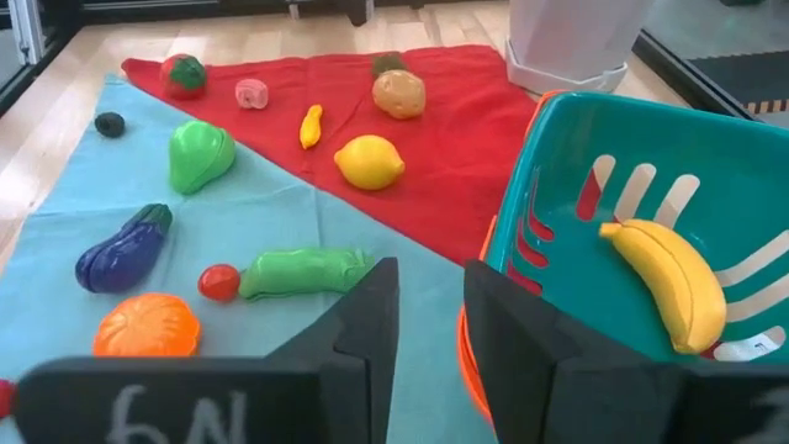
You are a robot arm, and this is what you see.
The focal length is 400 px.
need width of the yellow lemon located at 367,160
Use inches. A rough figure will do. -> 2
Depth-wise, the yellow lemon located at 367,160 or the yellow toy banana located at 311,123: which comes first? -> yellow lemon
